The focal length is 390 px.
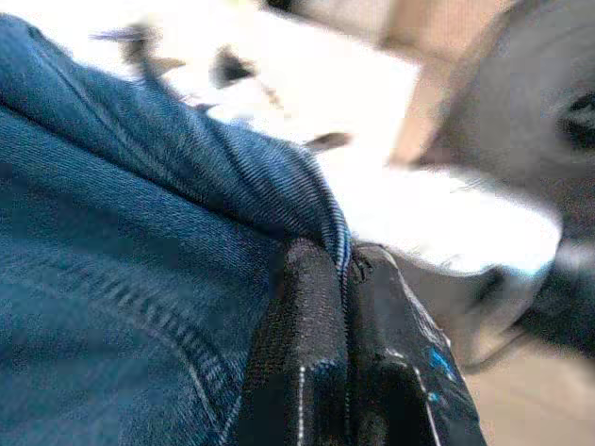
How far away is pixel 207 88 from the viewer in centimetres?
37.3

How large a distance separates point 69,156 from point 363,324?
0.096m

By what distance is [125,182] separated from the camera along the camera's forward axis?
0.109 m

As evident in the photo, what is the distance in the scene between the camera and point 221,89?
0.381 meters

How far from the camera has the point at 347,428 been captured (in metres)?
0.060

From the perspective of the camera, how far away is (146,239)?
11.4 cm

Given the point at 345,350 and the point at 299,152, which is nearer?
the point at 345,350

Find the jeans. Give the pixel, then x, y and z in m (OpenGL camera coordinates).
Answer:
(139,281), at (-0.048, -0.018, -0.117)

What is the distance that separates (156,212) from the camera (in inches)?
4.33

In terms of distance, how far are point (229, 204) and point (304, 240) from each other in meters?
0.028

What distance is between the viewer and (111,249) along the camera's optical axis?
117mm

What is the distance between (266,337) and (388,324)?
21mm

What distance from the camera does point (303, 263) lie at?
0.077 meters

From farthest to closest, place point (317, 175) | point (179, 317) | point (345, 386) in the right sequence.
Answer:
point (179, 317) → point (317, 175) → point (345, 386)

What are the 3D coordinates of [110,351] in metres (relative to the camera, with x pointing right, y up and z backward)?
(-0.056, -0.038, -0.114)

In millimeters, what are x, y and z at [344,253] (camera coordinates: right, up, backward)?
(10, -7, -84)

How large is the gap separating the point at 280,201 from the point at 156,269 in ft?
0.157

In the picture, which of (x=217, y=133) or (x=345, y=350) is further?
(x=217, y=133)
